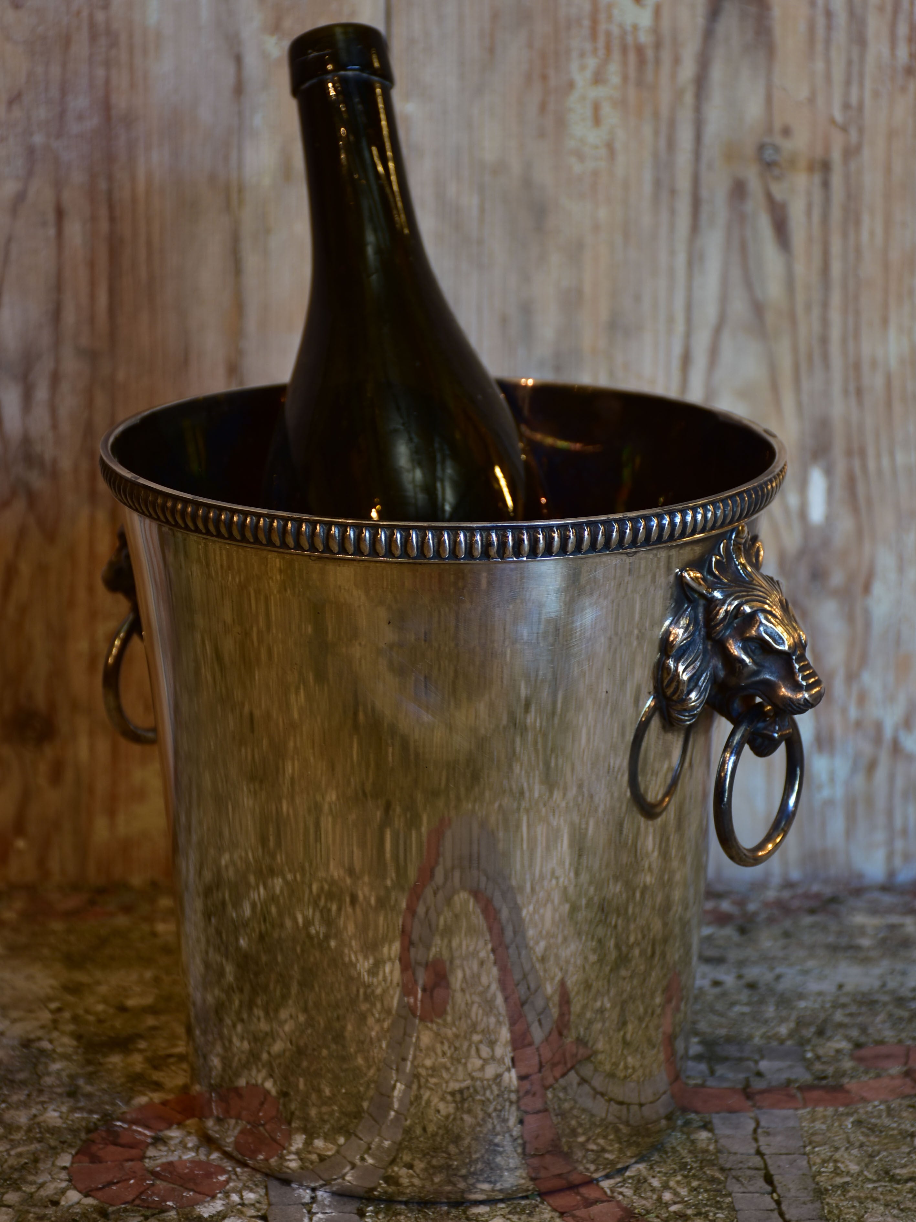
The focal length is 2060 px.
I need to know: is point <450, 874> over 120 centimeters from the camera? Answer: no
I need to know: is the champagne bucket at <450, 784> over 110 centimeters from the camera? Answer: no
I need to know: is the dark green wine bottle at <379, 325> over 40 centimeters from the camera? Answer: yes
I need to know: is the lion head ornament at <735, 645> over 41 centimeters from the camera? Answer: yes
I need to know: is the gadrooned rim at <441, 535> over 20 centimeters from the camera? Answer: yes
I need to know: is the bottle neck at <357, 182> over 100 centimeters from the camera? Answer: no
